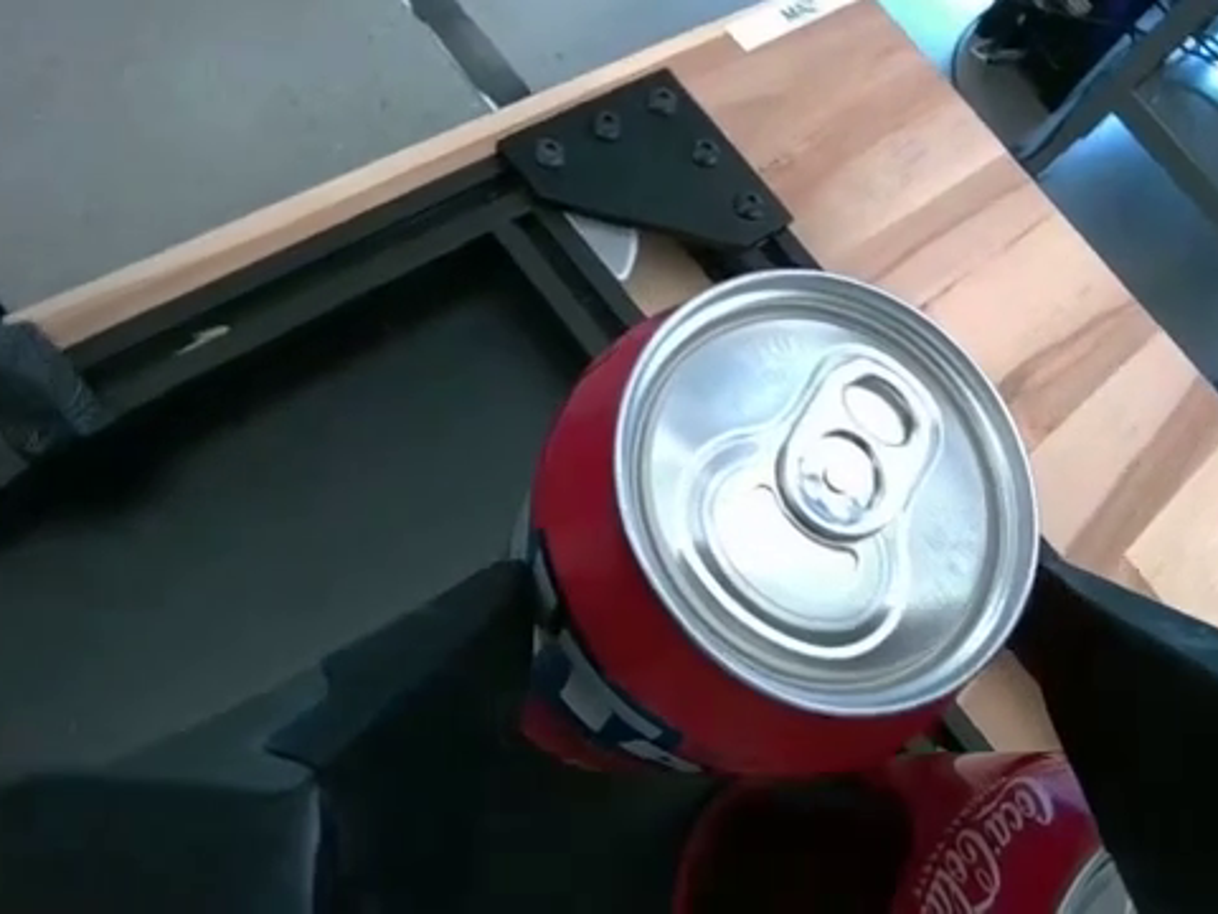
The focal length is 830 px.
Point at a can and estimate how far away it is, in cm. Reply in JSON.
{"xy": [785, 503], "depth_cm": 9.1}
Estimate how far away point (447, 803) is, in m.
0.079
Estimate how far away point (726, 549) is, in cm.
8.8
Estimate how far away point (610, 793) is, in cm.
19.7
